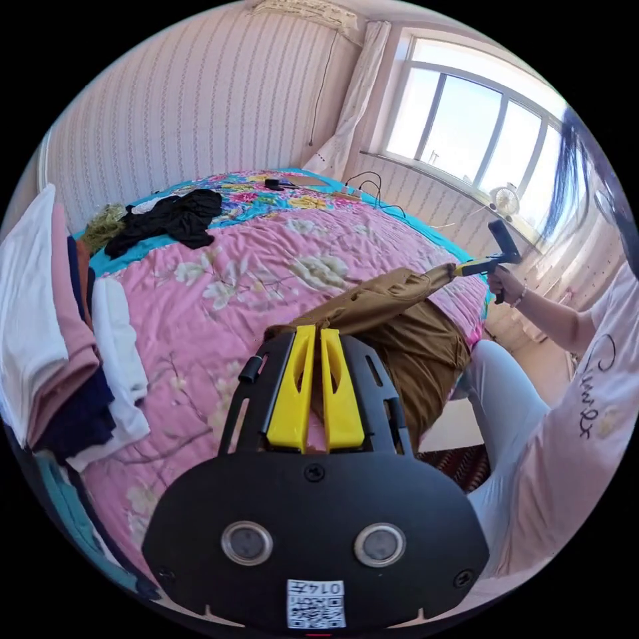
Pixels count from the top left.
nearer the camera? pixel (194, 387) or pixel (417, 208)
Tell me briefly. Pixel (194, 387), I think.
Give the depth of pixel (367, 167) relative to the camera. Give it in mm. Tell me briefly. Roughly 1503 mm from the viewpoint.
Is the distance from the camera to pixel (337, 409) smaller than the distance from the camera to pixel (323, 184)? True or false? true
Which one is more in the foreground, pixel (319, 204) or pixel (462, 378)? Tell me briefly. Pixel (462, 378) is the nearer one.
